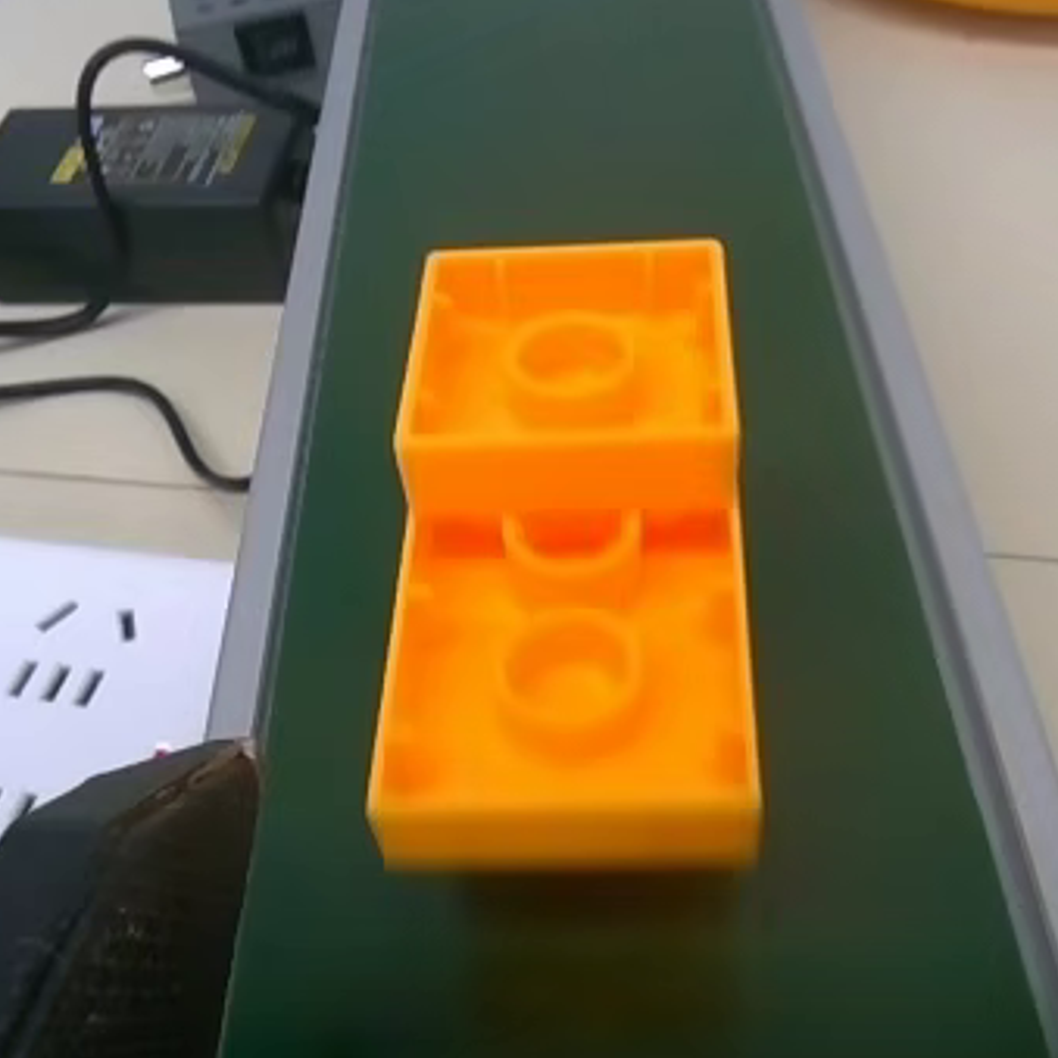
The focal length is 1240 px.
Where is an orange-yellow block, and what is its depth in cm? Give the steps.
Location: (569, 578)
Edges: (385, 693), (750, 684)
Span in pixels = sqrt((750 - 385)**2 + (693 - 684)**2) = 365 px
True span ~ 3.4 cm
Depth = focal length * true span / span in pixels = 1240 * 3.4 / 365 = 11.6 cm
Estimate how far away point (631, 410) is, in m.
0.127
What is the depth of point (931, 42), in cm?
38.6
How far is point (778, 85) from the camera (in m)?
0.247
